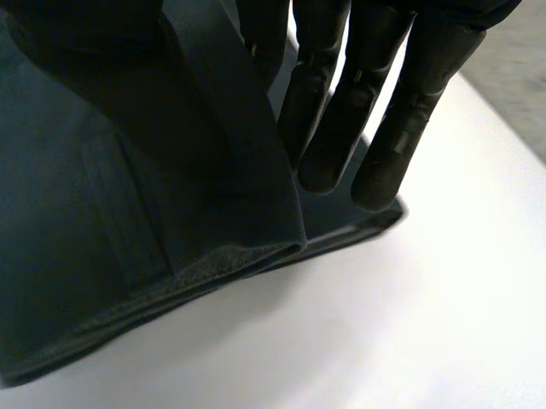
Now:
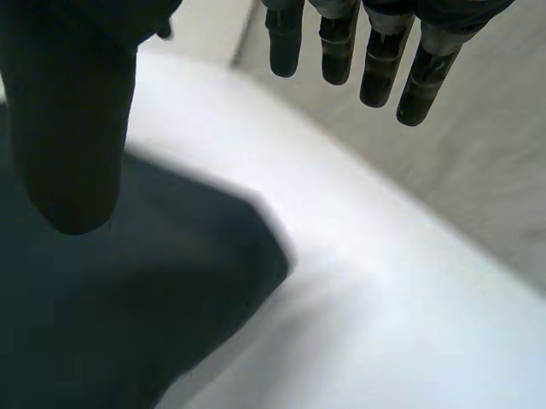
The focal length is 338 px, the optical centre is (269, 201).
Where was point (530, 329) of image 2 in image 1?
[497, 160]
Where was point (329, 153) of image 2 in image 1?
out of view
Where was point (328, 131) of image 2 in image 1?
out of view
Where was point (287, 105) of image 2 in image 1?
out of view
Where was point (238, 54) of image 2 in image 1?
out of view
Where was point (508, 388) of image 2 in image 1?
[455, 183]
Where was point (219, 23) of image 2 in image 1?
out of view
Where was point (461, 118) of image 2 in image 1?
out of view
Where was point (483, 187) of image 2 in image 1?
[506, 34]
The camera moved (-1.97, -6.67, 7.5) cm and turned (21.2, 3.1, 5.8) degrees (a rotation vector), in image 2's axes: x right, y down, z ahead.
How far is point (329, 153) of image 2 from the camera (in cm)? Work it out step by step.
In image 1: out of view, so can't triangulate
Depth ≈ 63.4 cm
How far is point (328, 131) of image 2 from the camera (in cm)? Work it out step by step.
In image 1: out of view, so can't triangulate
Depth ≈ 74.2 cm
